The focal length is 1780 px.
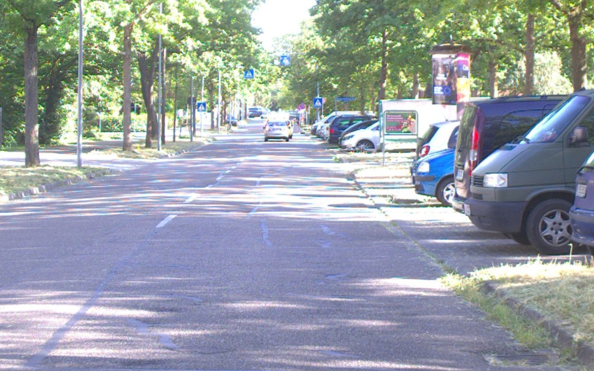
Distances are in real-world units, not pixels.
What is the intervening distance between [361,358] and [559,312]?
7.83 feet

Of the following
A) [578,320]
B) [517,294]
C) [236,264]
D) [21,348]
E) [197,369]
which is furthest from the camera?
[236,264]

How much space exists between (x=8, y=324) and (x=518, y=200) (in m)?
8.14

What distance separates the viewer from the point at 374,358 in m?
12.0

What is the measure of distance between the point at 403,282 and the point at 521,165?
3.53m

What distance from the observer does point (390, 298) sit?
1593 centimetres

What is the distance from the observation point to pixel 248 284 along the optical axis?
17.0 meters

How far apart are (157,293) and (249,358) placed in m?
4.42

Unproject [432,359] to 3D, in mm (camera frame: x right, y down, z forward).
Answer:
(910, 1157, 11977)

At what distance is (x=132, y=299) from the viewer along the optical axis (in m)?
15.5

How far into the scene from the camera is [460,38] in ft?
240

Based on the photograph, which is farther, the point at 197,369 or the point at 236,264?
the point at 236,264

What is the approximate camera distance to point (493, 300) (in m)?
15.2

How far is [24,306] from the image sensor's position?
15.0 meters

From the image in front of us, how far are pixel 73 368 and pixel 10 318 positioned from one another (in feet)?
10.6

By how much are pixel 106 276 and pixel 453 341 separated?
568 centimetres

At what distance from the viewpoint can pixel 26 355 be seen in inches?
463

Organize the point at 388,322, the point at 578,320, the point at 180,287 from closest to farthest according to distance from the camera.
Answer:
the point at 578,320
the point at 388,322
the point at 180,287

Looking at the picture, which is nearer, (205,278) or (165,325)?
(165,325)

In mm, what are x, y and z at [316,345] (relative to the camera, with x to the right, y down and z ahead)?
(138, 1114, 12529)

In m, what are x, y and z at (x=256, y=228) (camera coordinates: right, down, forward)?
(-0.58, 0.61, 25.44)

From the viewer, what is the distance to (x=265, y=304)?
15.1 meters

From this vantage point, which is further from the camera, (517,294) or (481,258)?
(481,258)
